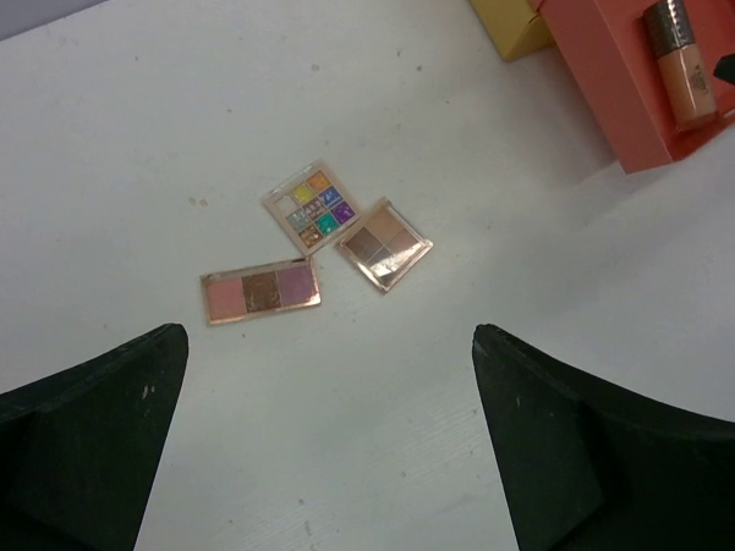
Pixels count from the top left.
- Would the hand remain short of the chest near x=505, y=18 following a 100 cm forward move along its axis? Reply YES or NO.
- NO
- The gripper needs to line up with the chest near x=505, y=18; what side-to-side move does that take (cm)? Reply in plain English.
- The arm's lateral step to align the jaws with the chest near x=505, y=18 is 16.2 cm to the right.
